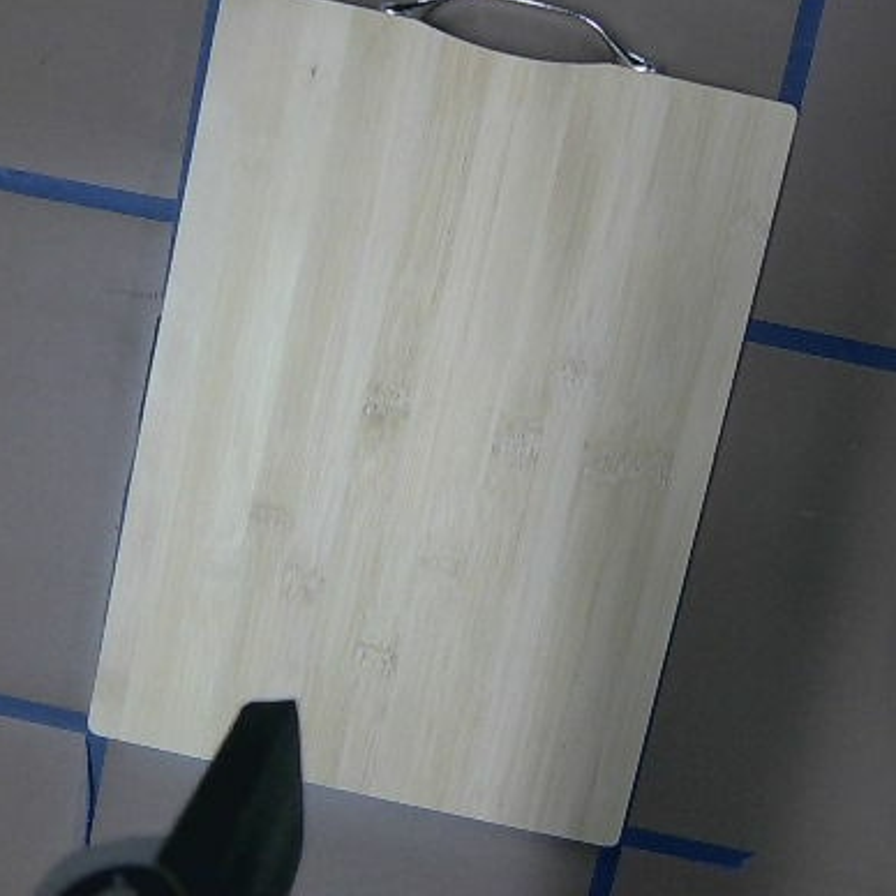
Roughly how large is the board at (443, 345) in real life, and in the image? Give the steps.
Real size ≈ 32.5 cm
Endpoints: (344, 788), (509, 56)
Size in pixels = √((509 - 344)² + (788 - 56)²) = 750 px
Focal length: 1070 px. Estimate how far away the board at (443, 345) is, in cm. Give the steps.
Depth = focal length × real size / size in pixels = 1070 × 32.5 / 750 = 46.4 cm
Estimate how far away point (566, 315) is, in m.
0.451
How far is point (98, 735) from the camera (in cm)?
48.5
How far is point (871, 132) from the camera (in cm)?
45.0
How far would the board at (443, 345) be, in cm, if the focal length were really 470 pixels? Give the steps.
Depth = focal length × real size / size in pixels = 470 × 32.5 / 750 = 20.4 cm
